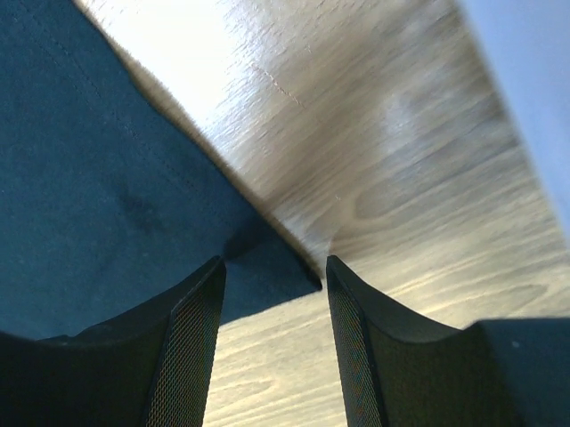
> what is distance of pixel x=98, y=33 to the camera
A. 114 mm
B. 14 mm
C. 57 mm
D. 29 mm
A
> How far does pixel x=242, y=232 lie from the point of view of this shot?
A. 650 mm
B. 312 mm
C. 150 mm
C
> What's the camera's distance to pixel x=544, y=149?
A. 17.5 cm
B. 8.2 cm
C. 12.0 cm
C
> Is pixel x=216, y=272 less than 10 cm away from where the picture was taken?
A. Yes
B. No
B
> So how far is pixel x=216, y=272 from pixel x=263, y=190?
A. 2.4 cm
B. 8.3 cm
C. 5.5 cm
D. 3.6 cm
D
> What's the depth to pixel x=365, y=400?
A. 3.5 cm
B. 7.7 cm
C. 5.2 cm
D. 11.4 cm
B
